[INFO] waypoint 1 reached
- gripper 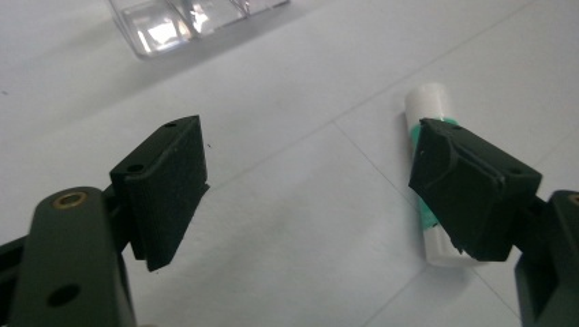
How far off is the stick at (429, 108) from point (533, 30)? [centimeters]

15.4 centimeters

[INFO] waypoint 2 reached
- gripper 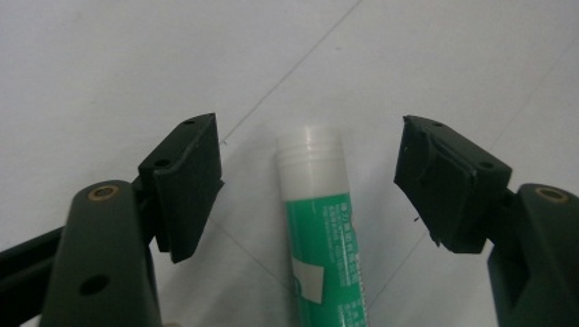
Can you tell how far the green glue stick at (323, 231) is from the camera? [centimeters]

10.0 centimeters

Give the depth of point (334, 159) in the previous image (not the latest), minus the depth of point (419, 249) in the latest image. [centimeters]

4.1 centimeters

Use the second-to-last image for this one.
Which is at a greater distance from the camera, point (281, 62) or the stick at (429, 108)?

point (281, 62)

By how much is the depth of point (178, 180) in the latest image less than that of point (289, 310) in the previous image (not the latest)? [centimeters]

5.5 centimeters

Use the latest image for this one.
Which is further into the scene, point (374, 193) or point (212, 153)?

point (374, 193)

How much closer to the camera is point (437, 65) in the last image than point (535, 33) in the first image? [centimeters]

9.1 centimeters

